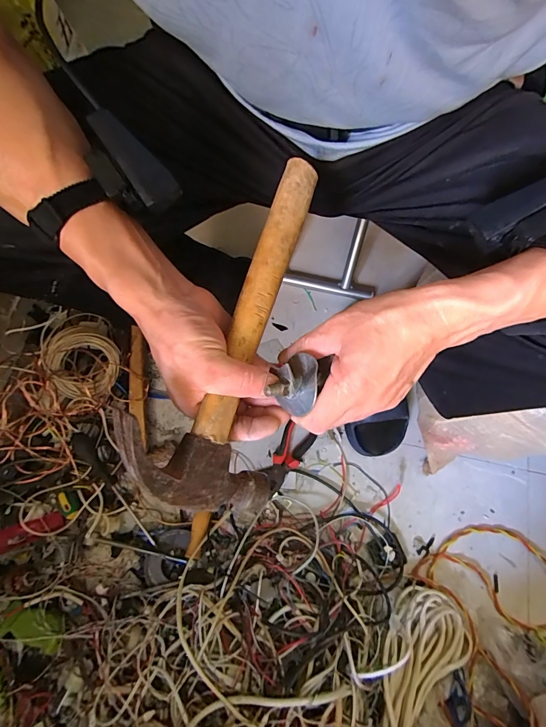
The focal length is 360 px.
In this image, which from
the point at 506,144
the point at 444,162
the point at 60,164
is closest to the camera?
the point at 60,164

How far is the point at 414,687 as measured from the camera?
0.502 metres

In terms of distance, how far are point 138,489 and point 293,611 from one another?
1.032 feet

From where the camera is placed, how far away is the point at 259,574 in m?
0.529

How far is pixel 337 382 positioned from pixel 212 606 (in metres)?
0.424

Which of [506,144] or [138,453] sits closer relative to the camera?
[506,144]

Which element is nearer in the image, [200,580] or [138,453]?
[200,580]

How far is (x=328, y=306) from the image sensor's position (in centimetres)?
73.7

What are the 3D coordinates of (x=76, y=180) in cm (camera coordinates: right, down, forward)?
(-14.3, -13.3, 26.7)

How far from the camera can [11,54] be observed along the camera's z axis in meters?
0.257

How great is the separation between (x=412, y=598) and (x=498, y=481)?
0.261 meters

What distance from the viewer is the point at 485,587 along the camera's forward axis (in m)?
0.579

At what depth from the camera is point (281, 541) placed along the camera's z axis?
0.564 meters

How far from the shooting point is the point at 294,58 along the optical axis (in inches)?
9.66

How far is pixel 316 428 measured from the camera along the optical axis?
0.279 metres

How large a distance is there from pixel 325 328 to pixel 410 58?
18.9 cm

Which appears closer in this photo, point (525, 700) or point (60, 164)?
point (60, 164)

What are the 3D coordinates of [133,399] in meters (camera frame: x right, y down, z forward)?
(-0.244, 0.064, 0.642)

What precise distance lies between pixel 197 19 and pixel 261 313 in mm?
197

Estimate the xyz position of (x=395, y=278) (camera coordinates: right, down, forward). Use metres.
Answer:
(0.260, -0.181, 0.765)

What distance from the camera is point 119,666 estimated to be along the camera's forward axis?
0.514 m

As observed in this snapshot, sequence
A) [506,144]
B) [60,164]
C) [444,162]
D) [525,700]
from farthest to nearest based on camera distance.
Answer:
[525,700] → [444,162] → [506,144] → [60,164]

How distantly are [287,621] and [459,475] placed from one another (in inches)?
14.94
